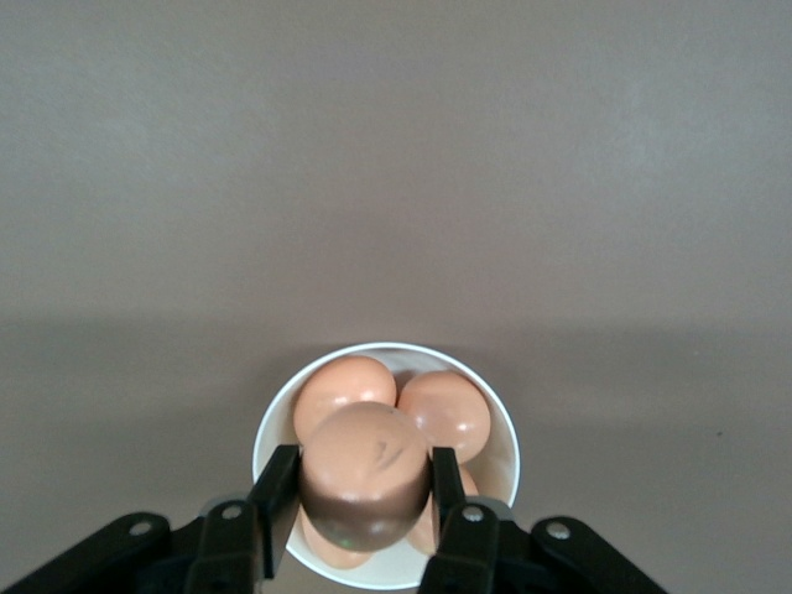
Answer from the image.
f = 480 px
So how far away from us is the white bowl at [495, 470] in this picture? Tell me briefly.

The camera is 22.7 centimetres from the white bowl at [495, 470].

